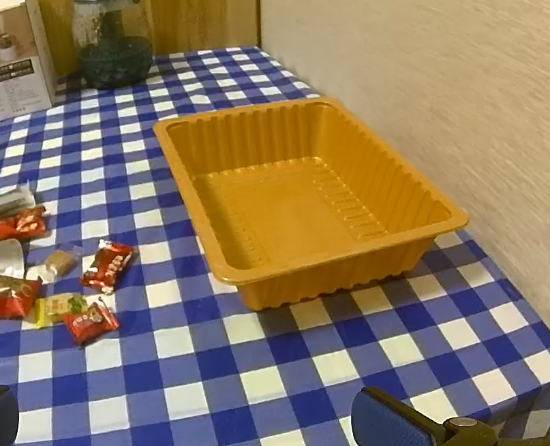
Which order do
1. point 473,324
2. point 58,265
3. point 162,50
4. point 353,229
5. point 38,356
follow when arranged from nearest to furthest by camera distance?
1. point 38,356
2. point 473,324
3. point 58,265
4. point 353,229
5. point 162,50

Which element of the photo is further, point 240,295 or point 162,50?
point 162,50

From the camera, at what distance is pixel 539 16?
343 mm

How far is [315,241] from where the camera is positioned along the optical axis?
0.48 meters

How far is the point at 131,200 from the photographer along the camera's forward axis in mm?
527

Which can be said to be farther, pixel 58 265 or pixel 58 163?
pixel 58 163

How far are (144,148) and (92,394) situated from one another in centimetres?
36.4

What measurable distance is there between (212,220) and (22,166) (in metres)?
0.28

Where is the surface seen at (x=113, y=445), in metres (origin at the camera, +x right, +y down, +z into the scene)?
(-0.101, 0.144, 0.296)

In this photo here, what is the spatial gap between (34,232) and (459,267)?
408mm

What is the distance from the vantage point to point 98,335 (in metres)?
0.37

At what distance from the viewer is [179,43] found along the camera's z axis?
894 millimetres

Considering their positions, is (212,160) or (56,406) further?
(212,160)

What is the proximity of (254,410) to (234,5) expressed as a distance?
2.543ft

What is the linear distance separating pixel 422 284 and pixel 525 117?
0.17 m

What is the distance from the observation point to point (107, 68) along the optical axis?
75.2 cm

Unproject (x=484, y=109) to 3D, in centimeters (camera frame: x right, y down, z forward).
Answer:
(19.6, -10.6, 43.7)

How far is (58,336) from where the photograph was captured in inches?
14.61

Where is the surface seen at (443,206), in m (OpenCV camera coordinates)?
(0.143, -0.015, 0.417)

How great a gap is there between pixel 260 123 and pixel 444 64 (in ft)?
0.70

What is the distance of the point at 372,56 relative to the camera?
600 mm

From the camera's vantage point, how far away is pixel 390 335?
0.38 m

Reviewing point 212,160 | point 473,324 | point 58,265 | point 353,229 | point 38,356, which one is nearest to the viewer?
point 38,356
